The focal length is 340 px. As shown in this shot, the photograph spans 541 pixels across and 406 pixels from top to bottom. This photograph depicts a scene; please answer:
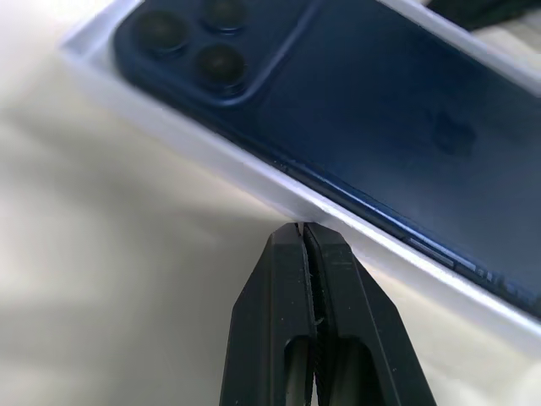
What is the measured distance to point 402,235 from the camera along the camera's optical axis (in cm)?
8.8

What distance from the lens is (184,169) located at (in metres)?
0.099

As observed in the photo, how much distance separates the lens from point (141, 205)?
0.097m

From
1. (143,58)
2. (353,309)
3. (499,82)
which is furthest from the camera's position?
(499,82)

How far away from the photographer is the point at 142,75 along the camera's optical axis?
3.32 inches

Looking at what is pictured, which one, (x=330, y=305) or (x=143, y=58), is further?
(x=143, y=58)

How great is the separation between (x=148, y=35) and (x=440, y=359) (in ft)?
0.410

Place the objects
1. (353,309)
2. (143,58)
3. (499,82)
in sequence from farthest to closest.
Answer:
(499,82) > (143,58) > (353,309)

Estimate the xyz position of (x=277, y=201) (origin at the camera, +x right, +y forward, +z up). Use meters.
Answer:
(0.002, 0.095, 0.001)

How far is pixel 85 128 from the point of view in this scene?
0.095 meters

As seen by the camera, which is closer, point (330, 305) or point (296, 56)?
point (330, 305)

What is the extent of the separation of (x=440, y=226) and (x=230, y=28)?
0.264 feet

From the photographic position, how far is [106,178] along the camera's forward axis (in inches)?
3.80

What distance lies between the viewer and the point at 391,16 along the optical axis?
11.8 cm

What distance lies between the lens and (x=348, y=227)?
0.089m

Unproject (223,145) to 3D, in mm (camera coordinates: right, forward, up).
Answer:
(-12, 86, 15)

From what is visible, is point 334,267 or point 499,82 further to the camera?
point 499,82

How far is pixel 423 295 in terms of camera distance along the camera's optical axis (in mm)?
100

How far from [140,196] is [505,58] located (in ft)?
0.474

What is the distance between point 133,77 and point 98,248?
0.046 meters

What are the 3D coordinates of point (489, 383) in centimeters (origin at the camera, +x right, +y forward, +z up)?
(6.6, 10.0, -5.5)

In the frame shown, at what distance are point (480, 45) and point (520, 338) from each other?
0.107 m

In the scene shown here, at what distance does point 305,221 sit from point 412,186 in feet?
0.104
